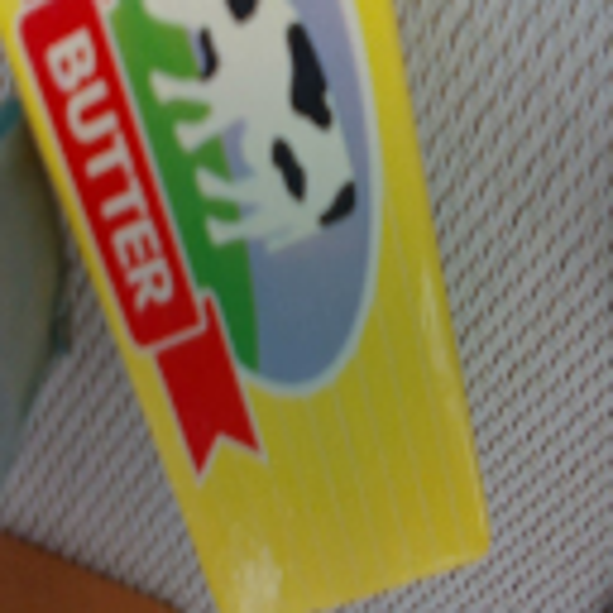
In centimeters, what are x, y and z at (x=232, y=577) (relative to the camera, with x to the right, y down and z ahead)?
(-0.9, 2.5, 7.4)

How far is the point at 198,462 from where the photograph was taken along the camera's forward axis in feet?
0.23

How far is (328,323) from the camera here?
0.06 meters

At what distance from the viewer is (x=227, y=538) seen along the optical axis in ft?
0.24

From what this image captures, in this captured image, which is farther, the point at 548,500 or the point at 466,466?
the point at 548,500

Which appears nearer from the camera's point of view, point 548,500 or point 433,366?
point 433,366

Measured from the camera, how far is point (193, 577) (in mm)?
108

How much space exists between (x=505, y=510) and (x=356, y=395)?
45 mm

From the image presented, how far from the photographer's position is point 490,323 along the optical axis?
0.09 metres

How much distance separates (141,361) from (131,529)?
4.9cm

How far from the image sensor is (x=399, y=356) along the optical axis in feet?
0.21

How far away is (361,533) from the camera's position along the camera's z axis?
71 mm

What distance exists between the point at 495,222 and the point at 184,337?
0.04m

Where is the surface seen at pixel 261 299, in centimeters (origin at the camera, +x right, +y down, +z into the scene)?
(-0.5, -0.1, 6.3)

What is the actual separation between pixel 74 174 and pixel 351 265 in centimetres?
2.9

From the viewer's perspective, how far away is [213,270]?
0.06m

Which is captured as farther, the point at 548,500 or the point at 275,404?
the point at 548,500

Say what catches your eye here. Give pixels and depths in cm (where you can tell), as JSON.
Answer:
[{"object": "yellow packet", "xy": [313, 361], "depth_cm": 6.4}, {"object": "woven mat", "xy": [538, 146]}]
